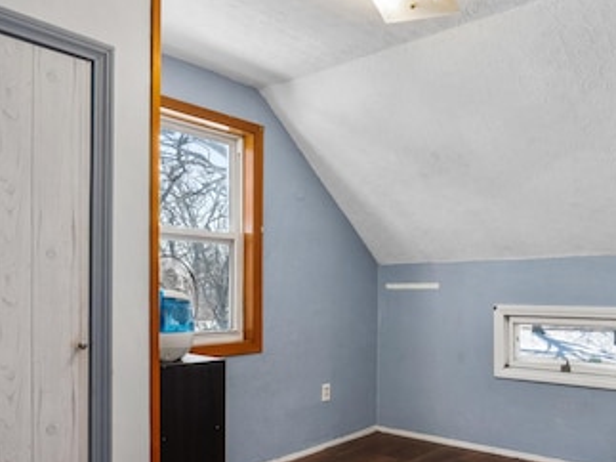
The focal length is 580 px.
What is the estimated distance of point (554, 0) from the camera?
2330 millimetres

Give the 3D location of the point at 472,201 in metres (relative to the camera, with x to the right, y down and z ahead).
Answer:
(0.98, -0.17, 3.39)

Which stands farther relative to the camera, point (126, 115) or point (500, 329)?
point (500, 329)

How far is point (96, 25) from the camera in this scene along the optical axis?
6.84 ft

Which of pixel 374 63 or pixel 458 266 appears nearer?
pixel 374 63

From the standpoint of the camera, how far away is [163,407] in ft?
7.07

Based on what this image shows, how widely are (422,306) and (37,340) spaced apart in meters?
2.69

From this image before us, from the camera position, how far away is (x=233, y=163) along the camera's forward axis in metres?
3.53

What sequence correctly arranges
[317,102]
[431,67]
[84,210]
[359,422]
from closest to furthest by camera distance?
[84,210] < [431,67] < [317,102] < [359,422]

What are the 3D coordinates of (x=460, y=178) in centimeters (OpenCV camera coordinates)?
(88, -29, 329)

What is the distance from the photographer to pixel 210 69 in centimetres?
331

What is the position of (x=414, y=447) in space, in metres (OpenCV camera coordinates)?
(0.71, 1.44, 3.68)

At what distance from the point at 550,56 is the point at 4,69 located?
6.69 ft

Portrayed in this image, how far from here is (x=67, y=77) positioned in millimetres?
2005

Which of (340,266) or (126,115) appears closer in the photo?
(126,115)

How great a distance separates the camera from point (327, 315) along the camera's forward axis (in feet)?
12.6

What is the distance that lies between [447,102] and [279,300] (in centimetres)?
152

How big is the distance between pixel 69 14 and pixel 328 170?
199cm

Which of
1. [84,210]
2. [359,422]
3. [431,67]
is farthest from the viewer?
[359,422]

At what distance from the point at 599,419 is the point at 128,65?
2.92 metres

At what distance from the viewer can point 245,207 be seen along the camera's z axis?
350cm

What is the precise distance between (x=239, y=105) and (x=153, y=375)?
1830 millimetres

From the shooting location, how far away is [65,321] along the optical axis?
75.2 inches
